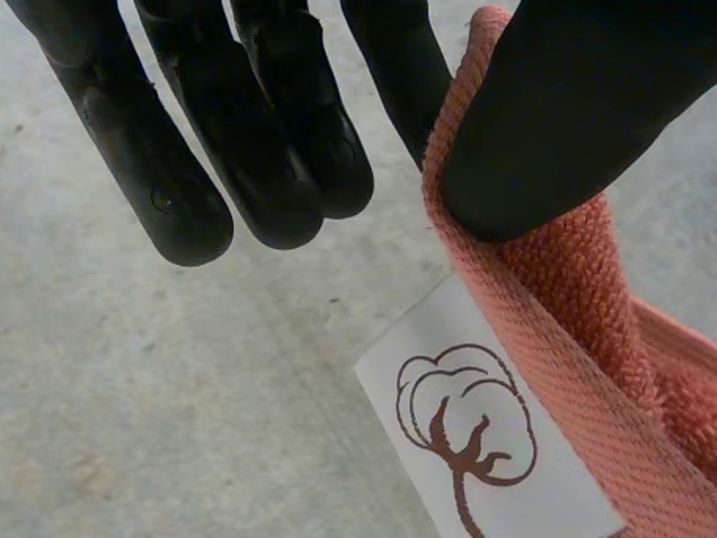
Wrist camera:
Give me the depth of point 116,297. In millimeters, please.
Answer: Somewhere near 691mm.
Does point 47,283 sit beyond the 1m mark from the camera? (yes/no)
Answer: no
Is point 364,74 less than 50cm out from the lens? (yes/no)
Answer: no
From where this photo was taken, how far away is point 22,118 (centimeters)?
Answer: Its depth is about 71.5cm.
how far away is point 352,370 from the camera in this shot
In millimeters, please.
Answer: Roughly 735mm from the viewpoint.
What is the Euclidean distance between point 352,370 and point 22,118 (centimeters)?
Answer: Around 49.0cm.
